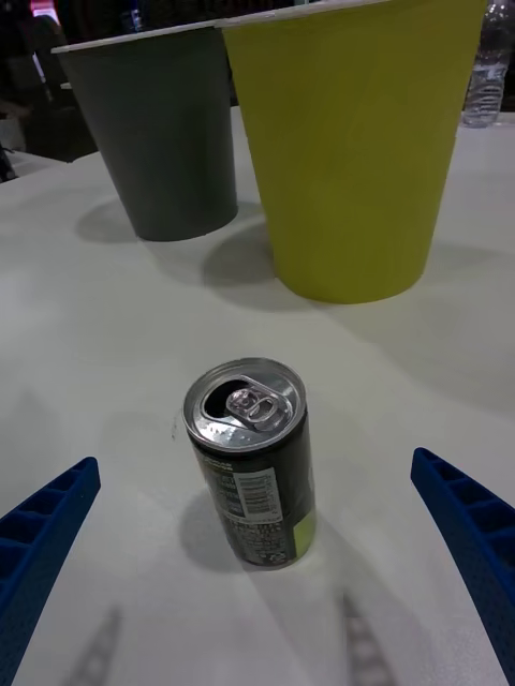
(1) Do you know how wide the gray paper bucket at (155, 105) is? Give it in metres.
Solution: 0.165
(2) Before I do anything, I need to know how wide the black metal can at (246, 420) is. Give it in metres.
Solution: 0.049
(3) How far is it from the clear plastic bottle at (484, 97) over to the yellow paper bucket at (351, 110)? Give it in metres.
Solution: 0.646
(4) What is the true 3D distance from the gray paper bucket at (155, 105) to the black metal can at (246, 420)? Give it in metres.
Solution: 0.420
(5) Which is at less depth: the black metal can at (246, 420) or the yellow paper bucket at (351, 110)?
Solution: black metal can
